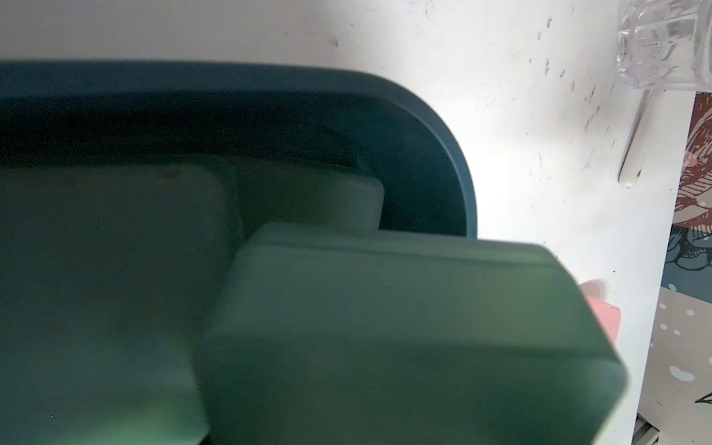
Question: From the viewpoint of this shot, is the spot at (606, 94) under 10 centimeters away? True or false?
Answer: False

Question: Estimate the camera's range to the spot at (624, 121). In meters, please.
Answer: 0.261 meters

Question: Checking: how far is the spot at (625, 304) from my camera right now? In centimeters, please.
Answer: 33.6 centimeters

